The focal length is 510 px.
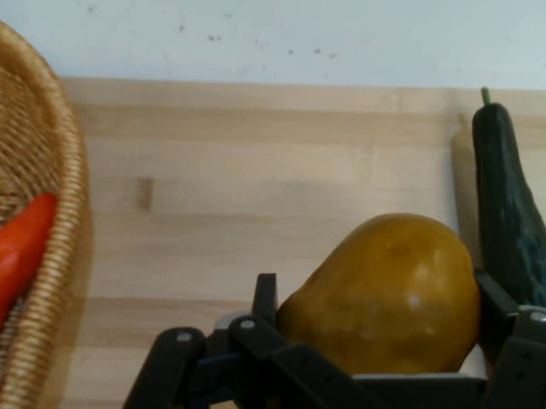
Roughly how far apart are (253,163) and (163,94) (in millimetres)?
75

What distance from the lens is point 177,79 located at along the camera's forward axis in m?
0.345

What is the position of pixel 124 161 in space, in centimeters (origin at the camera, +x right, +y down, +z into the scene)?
(-8.5, -2.5, 29.7)

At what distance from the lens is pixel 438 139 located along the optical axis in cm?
30.5

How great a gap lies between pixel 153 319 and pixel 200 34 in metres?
0.206

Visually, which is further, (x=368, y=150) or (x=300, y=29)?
(x=300, y=29)

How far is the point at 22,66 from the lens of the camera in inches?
9.27

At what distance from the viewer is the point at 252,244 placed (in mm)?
274

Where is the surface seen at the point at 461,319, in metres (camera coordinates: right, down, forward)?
(0.054, 0.033, 0.149)

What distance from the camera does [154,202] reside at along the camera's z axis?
11.23 inches

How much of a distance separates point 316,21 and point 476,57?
112 millimetres

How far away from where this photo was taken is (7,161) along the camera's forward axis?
0.283 meters

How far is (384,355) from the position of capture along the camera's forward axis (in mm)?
144

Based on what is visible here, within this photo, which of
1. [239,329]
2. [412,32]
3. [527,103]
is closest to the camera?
[239,329]

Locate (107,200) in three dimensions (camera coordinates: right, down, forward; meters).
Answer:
(-0.091, -0.002, 0.285)

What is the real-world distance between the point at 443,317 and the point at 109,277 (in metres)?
0.179

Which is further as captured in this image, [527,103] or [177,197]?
[527,103]

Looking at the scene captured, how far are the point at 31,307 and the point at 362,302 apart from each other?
113mm

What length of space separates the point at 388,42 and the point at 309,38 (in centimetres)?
5.5

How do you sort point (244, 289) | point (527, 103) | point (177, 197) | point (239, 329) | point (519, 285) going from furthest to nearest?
point (527, 103), point (177, 197), point (244, 289), point (519, 285), point (239, 329)

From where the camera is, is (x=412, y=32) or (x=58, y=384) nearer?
(x=58, y=384)

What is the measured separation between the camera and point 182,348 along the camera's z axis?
0.402 feet

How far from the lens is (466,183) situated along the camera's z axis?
0.290 meters
